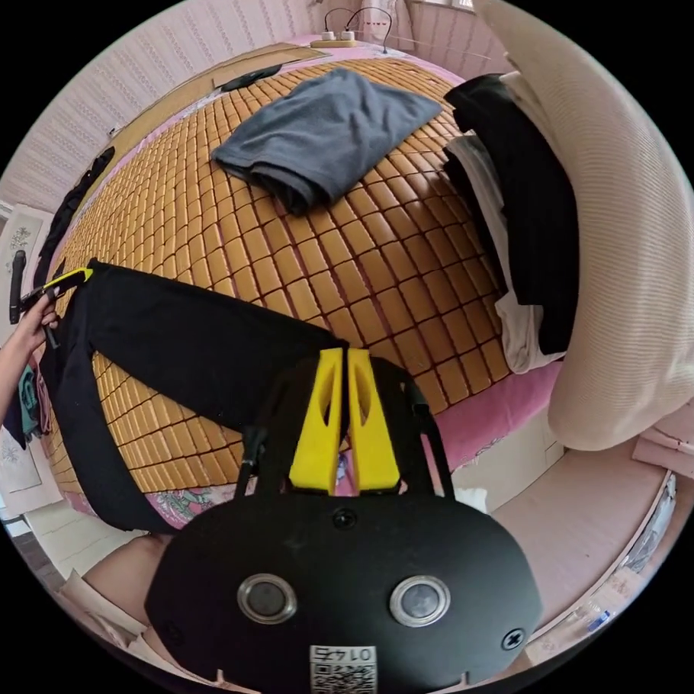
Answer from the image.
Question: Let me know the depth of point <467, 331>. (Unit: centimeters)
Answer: The depth is 16.3 cm.

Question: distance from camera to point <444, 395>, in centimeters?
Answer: Its depth is about 16.1 cm.

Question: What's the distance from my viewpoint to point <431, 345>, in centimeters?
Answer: 16.4 cm.

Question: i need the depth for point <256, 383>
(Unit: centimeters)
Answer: I'd estimate 16.6 cm.

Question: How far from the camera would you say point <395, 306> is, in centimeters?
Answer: It's 16.7 cm away.

